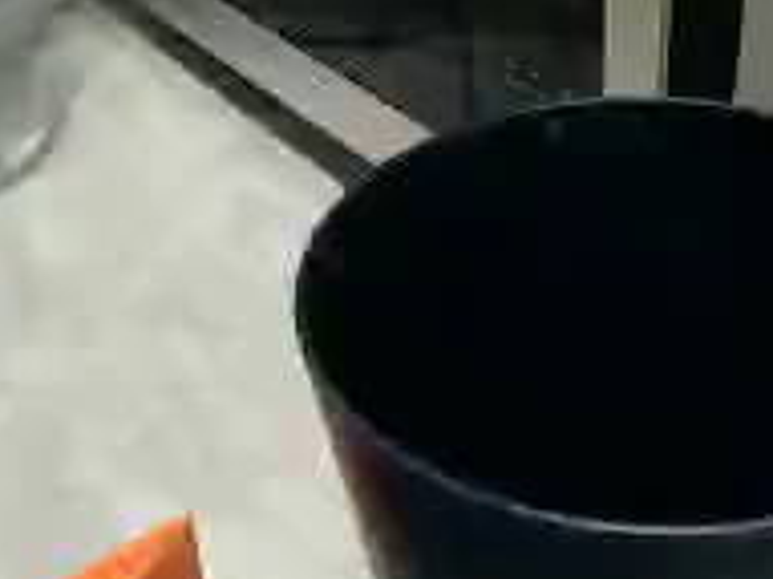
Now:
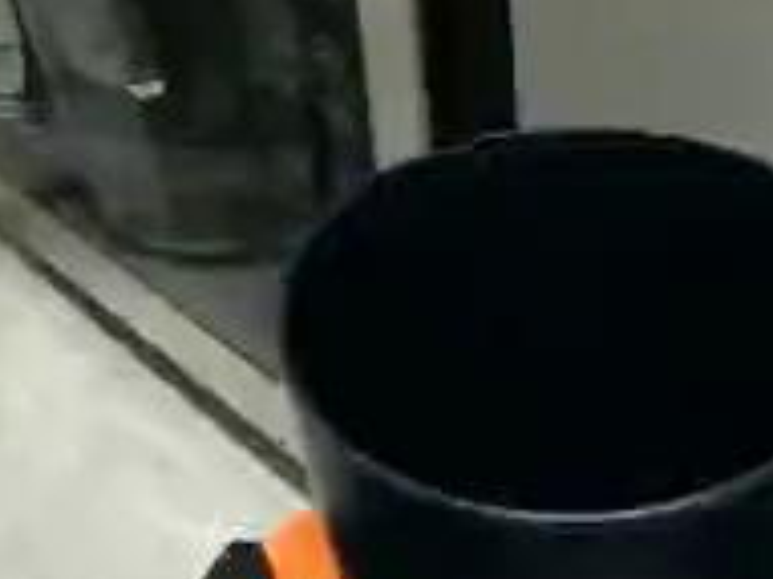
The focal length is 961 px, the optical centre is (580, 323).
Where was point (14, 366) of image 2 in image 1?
[148, 136]
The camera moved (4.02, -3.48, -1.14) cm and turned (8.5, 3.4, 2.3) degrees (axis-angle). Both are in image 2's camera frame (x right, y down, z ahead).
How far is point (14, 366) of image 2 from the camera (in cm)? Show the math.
Match in image 1: (148, 136)
Lens distortion: small
With the camera's turn undone = (148, 136) rotated by (-8.5, -3.4, -2.3) degrees = (81, 296)
Parallax in y = 296 - 366 = -70 px
Pixels from centre = 296 - 323 = -27 px
Depth = (focal length * move down - pixels from centre * move ahead) / parallax = (961 * (-3.48) - (-27) * (-1.14)) / (-70) = (-3344.28 - 30.78) / (-70) = -3375.06 / (-70) = 48.2 cm
